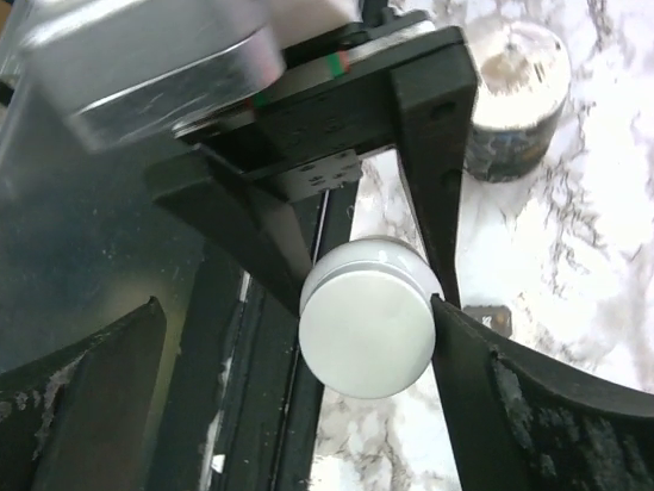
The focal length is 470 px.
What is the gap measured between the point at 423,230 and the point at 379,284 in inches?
1.77

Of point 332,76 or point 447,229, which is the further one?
point 447,229

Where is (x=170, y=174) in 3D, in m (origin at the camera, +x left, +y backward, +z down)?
(0.045, -0.133, -0.020)

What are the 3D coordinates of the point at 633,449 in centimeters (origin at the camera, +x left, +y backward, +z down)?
(-3.5, -5.4, 2.4)

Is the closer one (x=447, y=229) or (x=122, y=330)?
(x=122, y=330)

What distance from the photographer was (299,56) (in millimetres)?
129

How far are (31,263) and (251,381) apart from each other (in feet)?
1.099

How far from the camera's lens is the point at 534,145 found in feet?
1.295

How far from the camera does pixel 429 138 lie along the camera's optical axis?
13.7cm

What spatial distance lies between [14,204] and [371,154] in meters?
0.596

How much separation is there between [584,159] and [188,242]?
0.411m

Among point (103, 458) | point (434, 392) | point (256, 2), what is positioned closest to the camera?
point (256, 2)

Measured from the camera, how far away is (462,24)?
52.7cm

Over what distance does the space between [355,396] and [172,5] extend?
0.107 meters

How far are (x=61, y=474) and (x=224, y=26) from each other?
0.087 m

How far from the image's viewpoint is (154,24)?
0.242 feet

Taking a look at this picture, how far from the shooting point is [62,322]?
20.72 inches

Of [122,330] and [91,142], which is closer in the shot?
[91,142]

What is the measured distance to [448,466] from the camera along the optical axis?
0.387 metres

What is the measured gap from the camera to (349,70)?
0.126 meters

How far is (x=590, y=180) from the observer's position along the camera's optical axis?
0.436m

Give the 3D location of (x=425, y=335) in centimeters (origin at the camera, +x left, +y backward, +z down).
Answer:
(-2.7, -13.0, 2.5)

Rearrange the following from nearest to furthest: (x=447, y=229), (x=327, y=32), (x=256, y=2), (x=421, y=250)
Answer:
(x=256, y=2)
(x=327, y=32)
(x=447, y=229)
(x=421, y=250)
